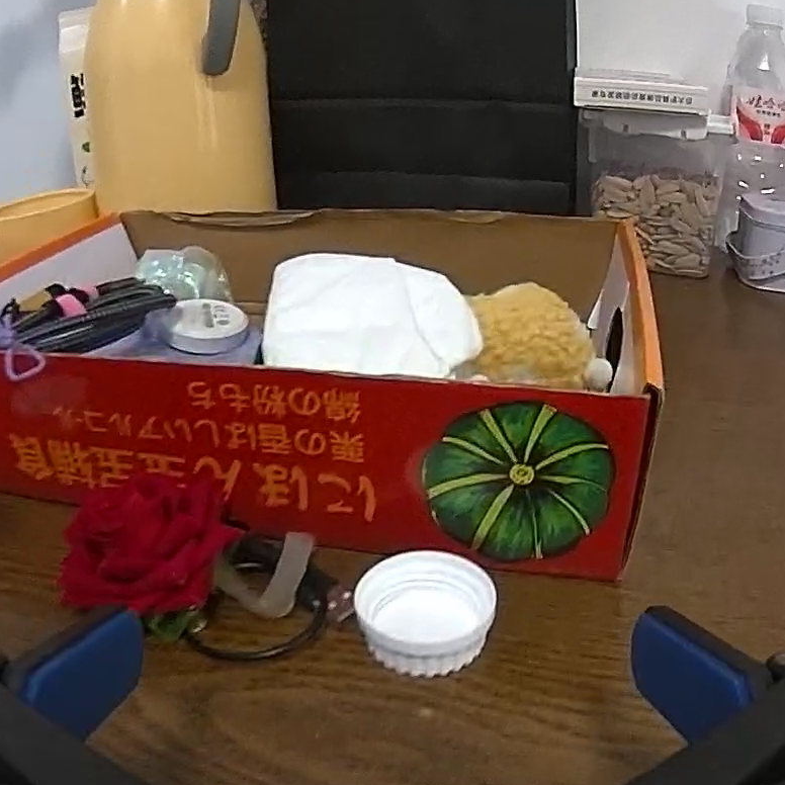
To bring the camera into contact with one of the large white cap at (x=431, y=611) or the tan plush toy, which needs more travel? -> the tan plush toy
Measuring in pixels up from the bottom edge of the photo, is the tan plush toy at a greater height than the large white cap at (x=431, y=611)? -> yes
